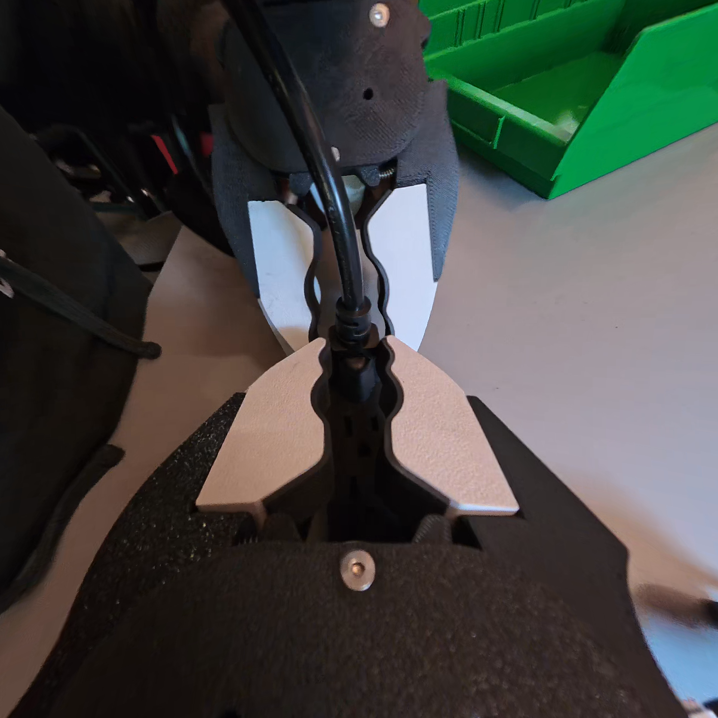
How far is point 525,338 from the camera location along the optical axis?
19.2 cm

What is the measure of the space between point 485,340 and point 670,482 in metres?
0.110

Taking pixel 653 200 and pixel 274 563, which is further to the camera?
pixel 653 200

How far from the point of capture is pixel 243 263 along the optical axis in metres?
0.134

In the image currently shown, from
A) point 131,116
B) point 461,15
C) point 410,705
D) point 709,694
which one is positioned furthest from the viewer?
point 461,15

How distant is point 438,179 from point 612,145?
0.213 meters

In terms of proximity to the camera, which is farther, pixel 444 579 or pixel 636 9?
pixel 636 9

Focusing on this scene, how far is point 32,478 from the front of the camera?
154mm

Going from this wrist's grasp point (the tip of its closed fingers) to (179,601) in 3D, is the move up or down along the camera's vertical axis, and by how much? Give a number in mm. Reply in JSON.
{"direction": "down", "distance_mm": 45}

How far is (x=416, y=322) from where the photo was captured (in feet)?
0.477

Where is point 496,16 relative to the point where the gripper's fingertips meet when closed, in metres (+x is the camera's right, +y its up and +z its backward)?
(0.137, 0.332, -0.155)

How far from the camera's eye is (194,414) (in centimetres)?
19.2

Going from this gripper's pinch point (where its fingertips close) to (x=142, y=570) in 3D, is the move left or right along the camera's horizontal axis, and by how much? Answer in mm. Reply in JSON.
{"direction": "left", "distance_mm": 38}

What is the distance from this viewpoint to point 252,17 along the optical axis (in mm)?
77

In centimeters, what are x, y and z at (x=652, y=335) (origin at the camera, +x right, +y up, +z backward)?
(17.8, 1.4, -18.3)

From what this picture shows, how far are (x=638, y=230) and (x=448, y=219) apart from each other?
7.92 inches

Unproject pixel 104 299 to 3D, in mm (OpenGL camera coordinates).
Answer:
(-176, 41, -209)

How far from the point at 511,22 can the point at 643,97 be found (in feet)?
0.684

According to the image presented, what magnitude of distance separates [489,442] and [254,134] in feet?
0.429

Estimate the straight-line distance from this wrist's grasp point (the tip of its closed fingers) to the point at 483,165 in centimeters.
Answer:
25.8

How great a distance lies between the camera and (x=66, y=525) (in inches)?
6.56

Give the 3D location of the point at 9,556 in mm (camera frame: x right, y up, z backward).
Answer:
(-169, -95, -145)

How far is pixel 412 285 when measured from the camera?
0.450 feet

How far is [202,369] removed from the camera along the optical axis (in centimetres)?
20.8

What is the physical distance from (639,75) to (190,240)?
1.136 feet

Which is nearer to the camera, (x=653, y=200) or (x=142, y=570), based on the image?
(x=142, y=570)

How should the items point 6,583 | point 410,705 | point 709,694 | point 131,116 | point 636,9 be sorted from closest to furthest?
point 410,705 → point 709,694 → point 6,583 → point 131,116 → point 636,9
